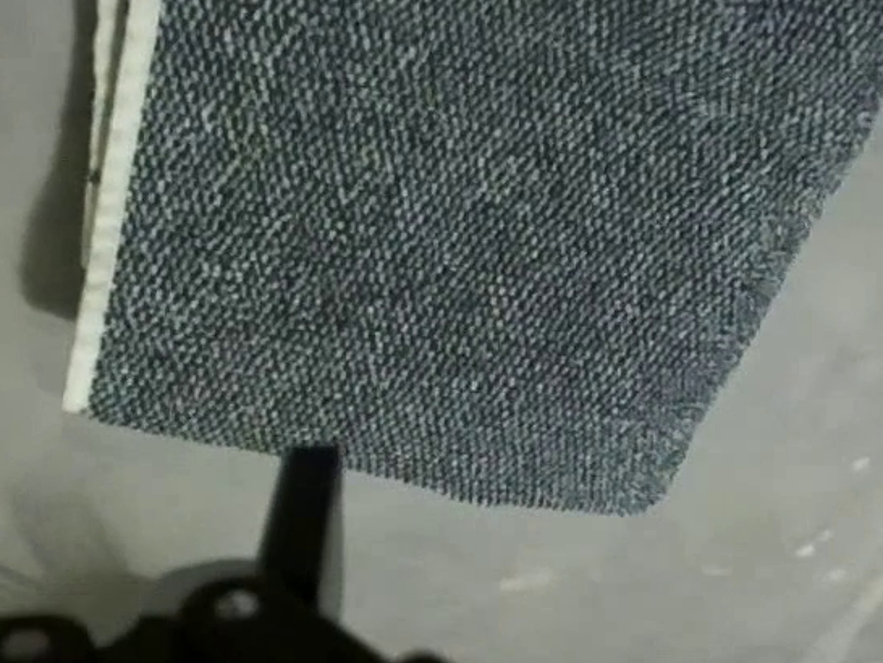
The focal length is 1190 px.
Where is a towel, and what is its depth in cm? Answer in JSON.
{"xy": [524, 4], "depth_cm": 32.3}
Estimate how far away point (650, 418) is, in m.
0.427
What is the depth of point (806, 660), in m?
0.589
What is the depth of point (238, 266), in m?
0.354
